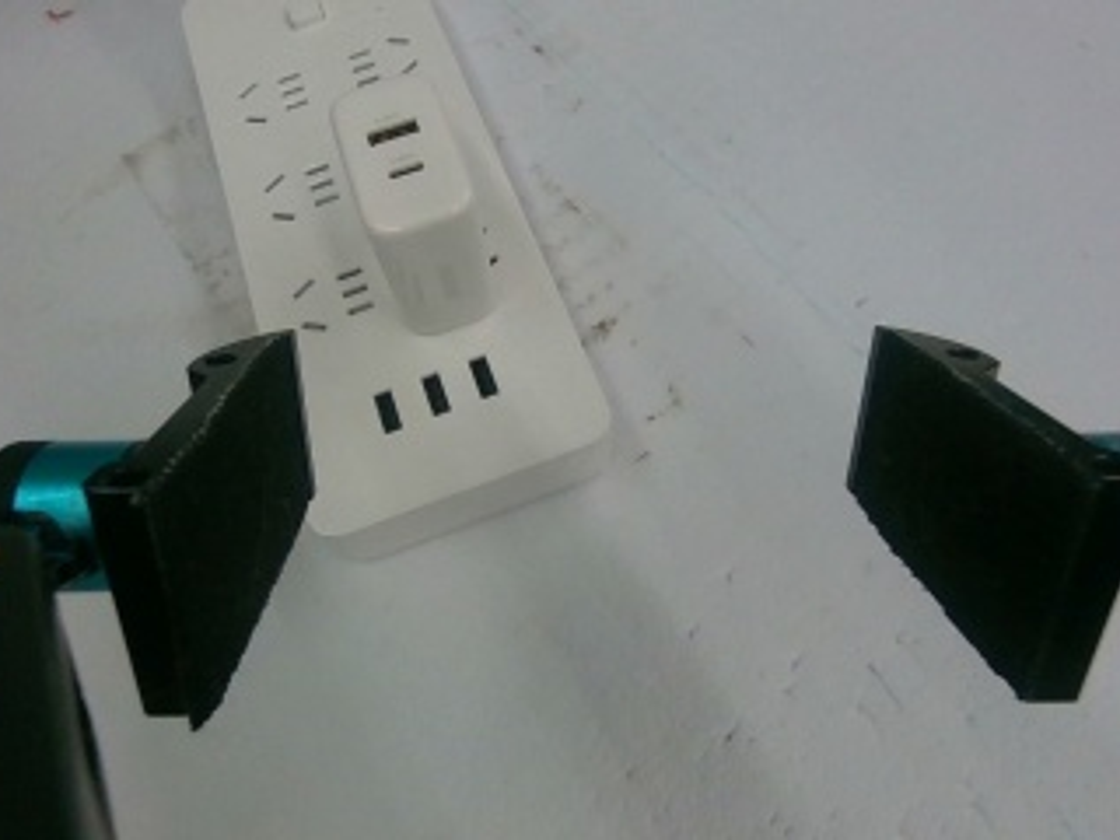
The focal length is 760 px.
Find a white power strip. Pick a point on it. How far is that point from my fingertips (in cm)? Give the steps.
Where the fingertips would meet: pixel (580, 463), depth ≈ 11.2 cm
White power strip: pixel (393, 267), depth ≈ 18.8 cm
Forward = object depth − fingertip depth = 18.8 − 11.2 = 7.6 cm
Right of the fingertips ≈ -4.0 cm
Down from the fingertips ≈ -4.4 cm
Straight-line distance = √(forward² + right² + down²) = √(7.6² + (-4.0)² + (-4.4)²) = 9.6 cm
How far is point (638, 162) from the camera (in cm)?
26.8
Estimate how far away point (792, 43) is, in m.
0.283
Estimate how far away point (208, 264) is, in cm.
26.7
